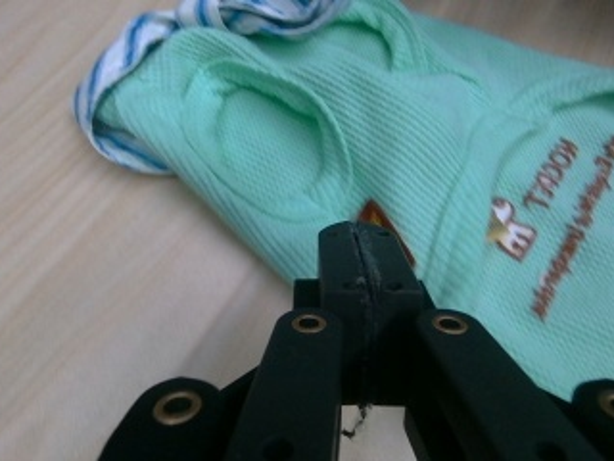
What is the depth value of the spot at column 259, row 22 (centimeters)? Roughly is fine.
15 cm

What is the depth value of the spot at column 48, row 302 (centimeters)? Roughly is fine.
14 cm

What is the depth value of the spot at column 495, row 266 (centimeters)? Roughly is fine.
15 cm

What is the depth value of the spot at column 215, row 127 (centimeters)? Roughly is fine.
15 cm

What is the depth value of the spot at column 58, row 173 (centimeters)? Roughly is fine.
16 cm

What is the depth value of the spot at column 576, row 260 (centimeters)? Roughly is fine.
16 cm

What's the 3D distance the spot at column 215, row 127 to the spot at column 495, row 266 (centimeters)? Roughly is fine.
11 cm

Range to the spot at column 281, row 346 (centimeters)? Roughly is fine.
6 cm

